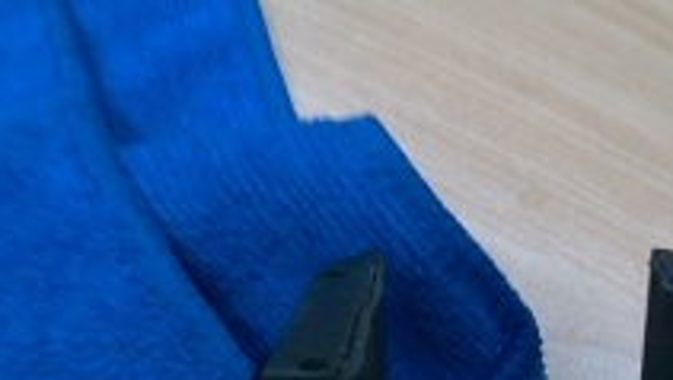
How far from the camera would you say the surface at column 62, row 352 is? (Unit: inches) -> The surface at column 62, row 352 sits about 4 inches away.
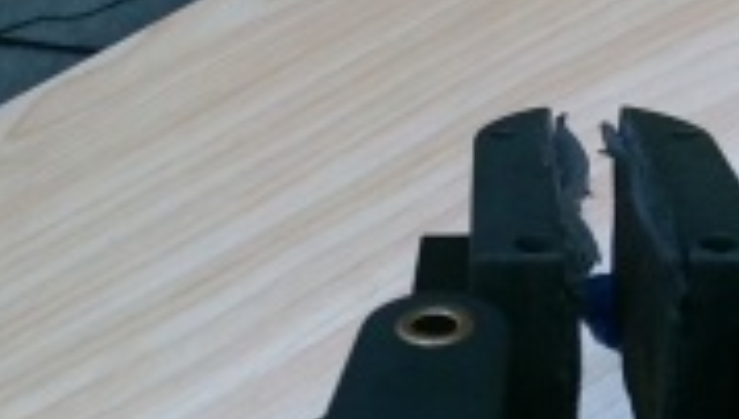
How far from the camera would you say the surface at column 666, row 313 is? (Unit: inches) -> The surface at column 666, row 313 sits about 3 inches away.
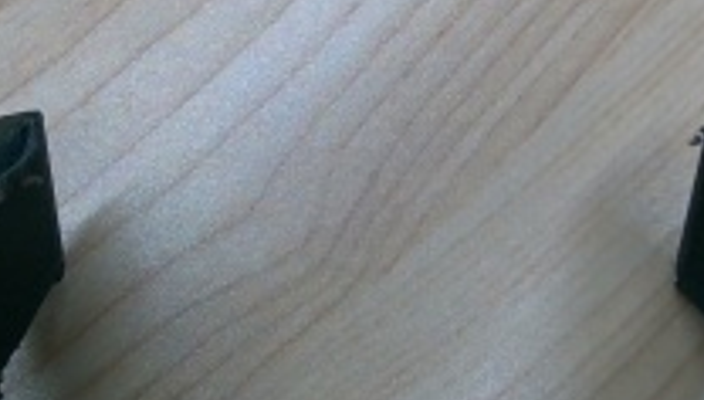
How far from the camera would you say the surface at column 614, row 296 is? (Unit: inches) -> The surface at column 614, row 296 sits about 4 inches away.
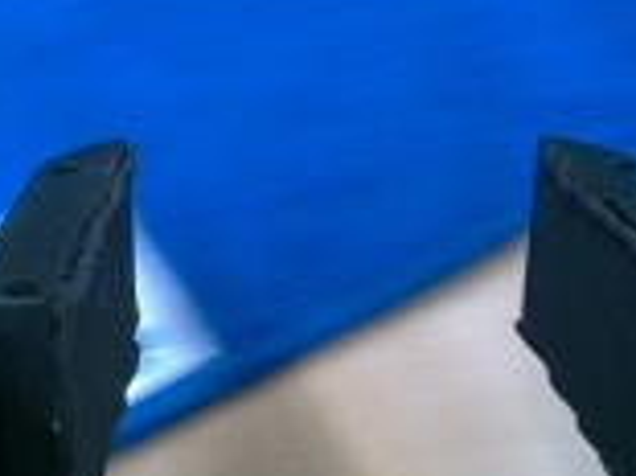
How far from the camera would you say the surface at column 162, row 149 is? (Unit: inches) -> The surface at column 162, row 149 sits about 7 inches away.
